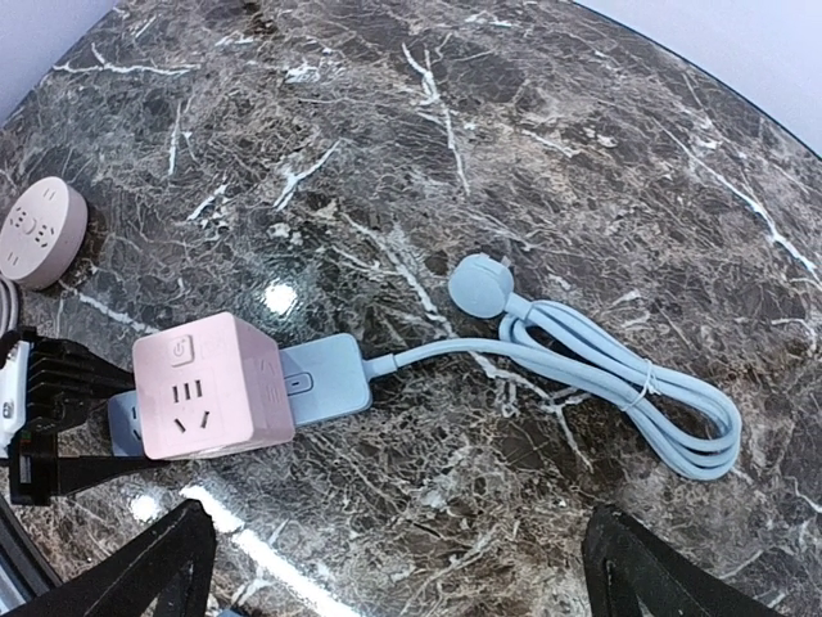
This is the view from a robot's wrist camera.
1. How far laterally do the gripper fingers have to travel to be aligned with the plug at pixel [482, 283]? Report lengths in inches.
1.9 inches to the right
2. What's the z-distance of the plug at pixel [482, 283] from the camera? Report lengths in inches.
~10.1 inches
